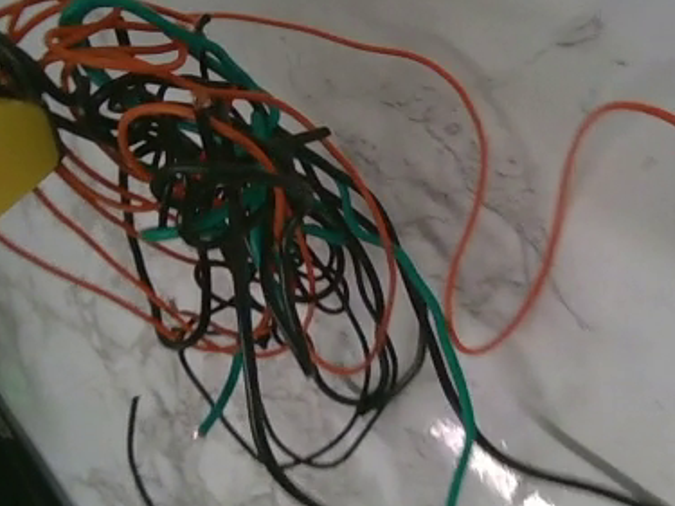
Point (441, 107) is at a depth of 21.5 cm.
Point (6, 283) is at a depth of 39.9 cm.
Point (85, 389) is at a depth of 33.8 cm.
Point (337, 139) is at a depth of 24.3 cm.
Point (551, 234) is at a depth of 18.8 cm.
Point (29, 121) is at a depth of 16.1 cm.
